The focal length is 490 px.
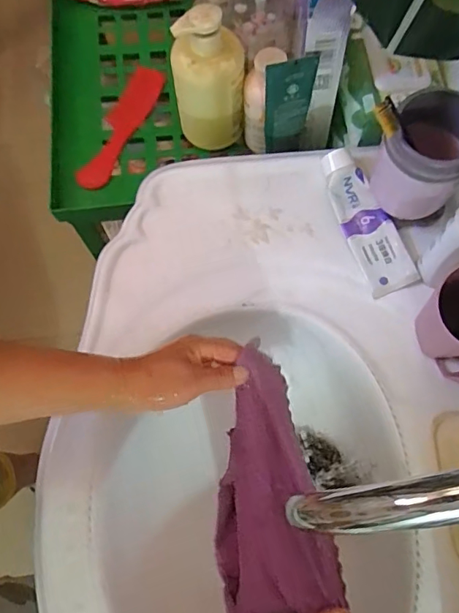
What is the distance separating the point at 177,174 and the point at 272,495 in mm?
367

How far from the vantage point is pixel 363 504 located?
0.220 metres

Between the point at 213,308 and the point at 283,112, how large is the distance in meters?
0.243

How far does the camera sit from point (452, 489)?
20.0 cm

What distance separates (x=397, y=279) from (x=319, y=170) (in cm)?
14.8

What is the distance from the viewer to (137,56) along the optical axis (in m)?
0.776

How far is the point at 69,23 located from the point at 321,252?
54.6 centimetres

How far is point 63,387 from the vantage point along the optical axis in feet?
1.264

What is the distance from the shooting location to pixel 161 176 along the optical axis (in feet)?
1.871

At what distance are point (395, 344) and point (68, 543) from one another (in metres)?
0.385

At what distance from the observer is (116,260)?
21.32 inches

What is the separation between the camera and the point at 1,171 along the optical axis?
50.03 inches

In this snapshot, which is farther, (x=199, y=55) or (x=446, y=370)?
(x=199, y=55)

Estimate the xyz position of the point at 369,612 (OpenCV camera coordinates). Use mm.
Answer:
(131, 287, 439)

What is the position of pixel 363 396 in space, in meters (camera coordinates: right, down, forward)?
(0.141, 0.094, 0.504)

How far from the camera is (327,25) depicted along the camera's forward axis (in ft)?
1.610

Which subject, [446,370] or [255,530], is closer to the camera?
[255,530]

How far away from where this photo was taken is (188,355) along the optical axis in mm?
415

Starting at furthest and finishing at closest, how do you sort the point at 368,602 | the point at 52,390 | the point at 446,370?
the point at 446,370 → the point at 368,602 → the point at 52,390

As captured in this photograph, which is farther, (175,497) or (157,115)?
(157,115)

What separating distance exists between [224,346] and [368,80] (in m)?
0.371

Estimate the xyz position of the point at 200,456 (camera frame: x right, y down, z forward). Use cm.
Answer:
(-3.8, 19.6, 62.4)

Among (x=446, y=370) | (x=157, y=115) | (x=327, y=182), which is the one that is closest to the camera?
(x=446, y=370)
